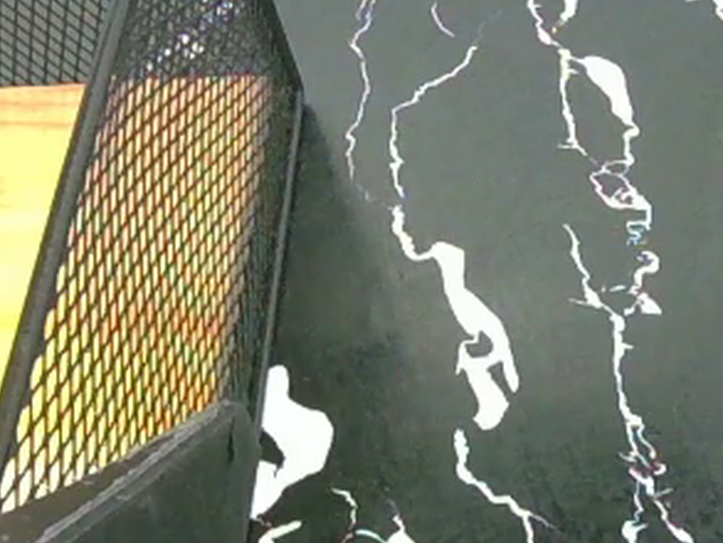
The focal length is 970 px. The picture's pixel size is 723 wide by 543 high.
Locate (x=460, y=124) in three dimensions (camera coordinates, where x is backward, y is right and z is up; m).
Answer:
(-0.267, 0.028, 0.040)

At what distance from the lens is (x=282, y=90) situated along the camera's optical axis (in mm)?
270

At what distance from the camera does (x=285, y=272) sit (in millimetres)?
253

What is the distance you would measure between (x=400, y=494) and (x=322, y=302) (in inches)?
2.17

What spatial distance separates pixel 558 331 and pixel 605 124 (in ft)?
0.211

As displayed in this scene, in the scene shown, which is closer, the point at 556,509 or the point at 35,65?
the point at 556,509

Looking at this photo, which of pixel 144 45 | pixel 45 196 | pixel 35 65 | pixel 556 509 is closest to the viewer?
pixel 144 45

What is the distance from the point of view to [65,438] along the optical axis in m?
0.161

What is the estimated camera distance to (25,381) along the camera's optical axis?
14.0 cm

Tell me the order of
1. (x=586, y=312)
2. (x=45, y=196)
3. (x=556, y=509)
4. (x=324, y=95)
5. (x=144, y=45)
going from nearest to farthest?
(x=144, y=45) < (x=556, y=509) < (x=586, y=312) < (x=45, y=196) < (x=324, y=95)

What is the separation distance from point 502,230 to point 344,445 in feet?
0.222

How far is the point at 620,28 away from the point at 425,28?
0.057m

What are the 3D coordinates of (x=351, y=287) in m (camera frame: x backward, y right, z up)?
(-0.247, -0.002, -0.004)

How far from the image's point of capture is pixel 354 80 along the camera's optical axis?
11.13 inches

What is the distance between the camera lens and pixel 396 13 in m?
0.293

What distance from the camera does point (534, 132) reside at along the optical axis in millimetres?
261

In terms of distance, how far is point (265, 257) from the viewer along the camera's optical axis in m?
0.249

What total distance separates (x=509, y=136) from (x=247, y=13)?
7.4cm

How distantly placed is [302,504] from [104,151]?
0.307 feet

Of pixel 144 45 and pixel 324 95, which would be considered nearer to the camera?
pixel 144 45

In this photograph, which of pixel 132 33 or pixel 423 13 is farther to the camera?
pixel 423 13

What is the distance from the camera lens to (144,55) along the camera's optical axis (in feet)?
0.597

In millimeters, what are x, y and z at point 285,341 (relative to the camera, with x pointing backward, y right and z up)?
(-242, -18, -17)
